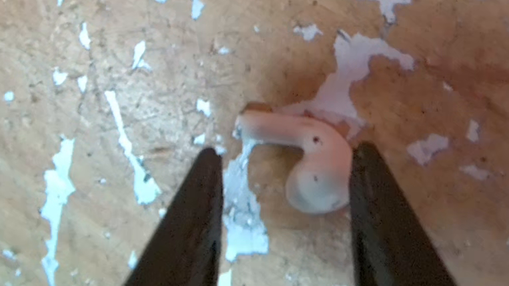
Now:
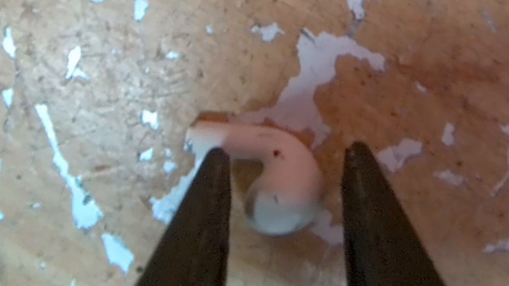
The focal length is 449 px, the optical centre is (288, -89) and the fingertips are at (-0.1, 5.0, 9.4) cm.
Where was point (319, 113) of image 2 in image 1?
[354, 107]
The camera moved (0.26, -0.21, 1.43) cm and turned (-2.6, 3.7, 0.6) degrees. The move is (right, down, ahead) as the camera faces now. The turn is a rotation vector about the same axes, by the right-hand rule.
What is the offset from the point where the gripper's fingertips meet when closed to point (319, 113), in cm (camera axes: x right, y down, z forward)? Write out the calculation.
In image 1: (354, 107)
Lens distortion: small
Without the rotation = (354, 107) rotated by (2.6, -3.7, -0.6) degrees = (326, 81)
Disparity in y = 81 - 113 = -32 px
Pixels from centre = 81 - (-89) = 170 px
Depth = (focal length · move down - pixels from centre · move ahead) / disparity = (449 · (-0.21) - 170 · 1.43) / (-32) = (-94.29 - 243.1) / (-32) = -337.39 / (-32) = 10.5 cm
Right of the camera ≈ 0.7 cm
Down from the camera ≈ 4.4 cm
Offset = (right, down, depth) - fingertips = (0.7, 4.4, 10.5) - (-0.1, 5.0, 9.4) = (0.8, -0.6, 1.1) cm
Between the fingers? maybe
